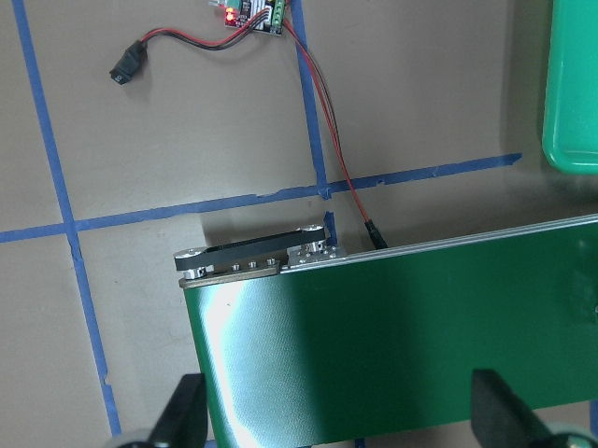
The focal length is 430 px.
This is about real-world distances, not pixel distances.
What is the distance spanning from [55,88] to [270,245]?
240mm

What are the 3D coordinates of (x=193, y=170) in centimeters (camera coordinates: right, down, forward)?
(-9.8, -5.1, 39.6)

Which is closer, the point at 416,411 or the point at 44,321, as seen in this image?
the point at 416,411

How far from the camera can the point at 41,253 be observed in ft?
1.33

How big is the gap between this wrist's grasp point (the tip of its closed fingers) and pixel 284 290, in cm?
17.9

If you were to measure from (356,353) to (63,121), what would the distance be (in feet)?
1.07

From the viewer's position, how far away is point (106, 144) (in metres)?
0.39

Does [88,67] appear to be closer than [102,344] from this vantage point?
Yes

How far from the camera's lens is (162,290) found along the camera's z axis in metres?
0.41

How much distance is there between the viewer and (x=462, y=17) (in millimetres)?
380

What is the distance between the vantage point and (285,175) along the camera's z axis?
398 millimetres

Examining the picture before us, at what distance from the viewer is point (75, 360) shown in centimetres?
42.0

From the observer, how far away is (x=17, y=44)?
379mm

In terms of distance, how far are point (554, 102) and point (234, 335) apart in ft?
1.08

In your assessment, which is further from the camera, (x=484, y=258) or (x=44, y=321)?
(x=44, y=321)

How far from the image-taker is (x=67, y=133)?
0.39 meters

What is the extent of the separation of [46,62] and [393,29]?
1.010 ft

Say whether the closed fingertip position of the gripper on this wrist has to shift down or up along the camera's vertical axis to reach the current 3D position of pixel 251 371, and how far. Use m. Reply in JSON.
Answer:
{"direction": "down", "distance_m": 0.059}

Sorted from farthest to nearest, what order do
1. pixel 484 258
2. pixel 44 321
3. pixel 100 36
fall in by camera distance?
pixel 44 321
pixel 100 36
pixel 484 258

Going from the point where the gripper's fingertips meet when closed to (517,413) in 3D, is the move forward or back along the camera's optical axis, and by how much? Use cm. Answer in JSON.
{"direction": "back", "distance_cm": 4.6}

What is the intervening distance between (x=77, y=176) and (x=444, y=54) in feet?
1.14

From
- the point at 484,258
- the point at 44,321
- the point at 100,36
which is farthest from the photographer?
the point at 44,321

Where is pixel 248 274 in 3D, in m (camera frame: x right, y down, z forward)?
(-0.042, 0.038, 0.338)

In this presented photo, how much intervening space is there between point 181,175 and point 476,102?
27.6 cm

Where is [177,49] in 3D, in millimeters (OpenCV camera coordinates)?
(-109, -155, 381)

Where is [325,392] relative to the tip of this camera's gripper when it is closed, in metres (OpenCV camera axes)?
(0.007, 0.077, 0.188)

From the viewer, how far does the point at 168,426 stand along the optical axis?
113mm
